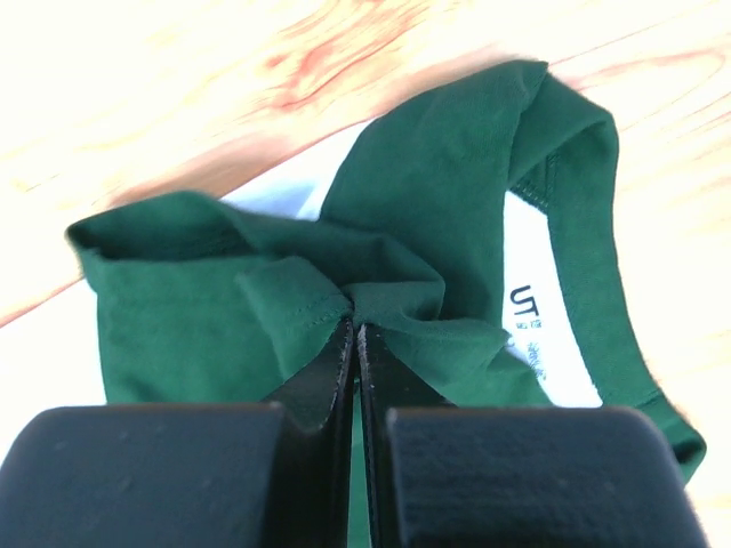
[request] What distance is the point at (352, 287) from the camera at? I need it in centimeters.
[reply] 16 centimeters.
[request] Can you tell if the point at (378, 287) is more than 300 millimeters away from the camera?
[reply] No.
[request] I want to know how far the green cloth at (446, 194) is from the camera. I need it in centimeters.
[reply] 16 centimeters.
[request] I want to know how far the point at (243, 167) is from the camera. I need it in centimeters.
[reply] 17 centimeters.
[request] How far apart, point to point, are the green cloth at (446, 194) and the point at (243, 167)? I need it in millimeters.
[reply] 79 millimeters.
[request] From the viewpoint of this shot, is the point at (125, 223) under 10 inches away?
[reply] Yes.
